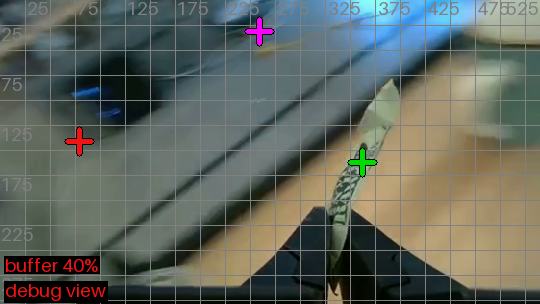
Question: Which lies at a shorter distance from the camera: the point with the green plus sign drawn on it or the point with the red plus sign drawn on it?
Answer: The point with the green plus sign drawn on it

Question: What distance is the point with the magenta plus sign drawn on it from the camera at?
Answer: 2.68 meters

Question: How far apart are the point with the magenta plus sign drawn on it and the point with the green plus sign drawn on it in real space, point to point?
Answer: 2.77 meters

